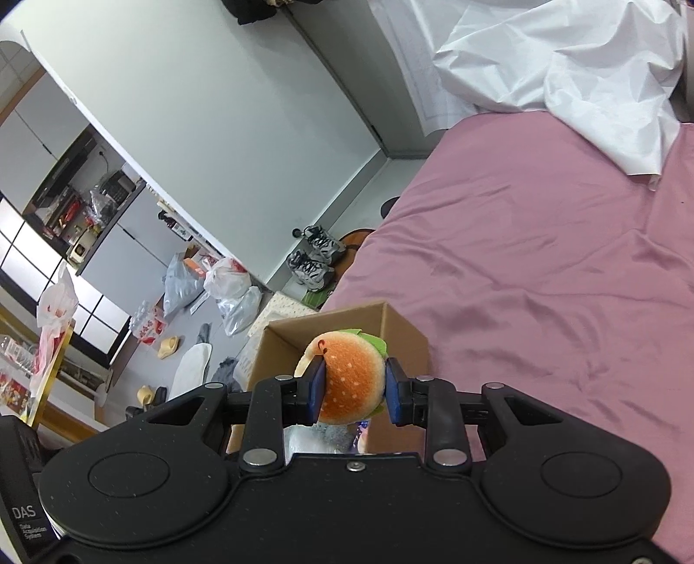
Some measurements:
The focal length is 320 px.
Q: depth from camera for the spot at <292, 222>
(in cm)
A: ~138.2 centimeters
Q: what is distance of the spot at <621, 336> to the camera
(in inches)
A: ~7.8 inches
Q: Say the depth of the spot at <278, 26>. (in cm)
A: ~104.1 centimeters
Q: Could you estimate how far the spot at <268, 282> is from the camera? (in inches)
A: ~53.5 inches
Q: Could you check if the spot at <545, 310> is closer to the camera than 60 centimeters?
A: yes
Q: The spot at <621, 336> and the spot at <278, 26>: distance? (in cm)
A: ~154.7 centimeters
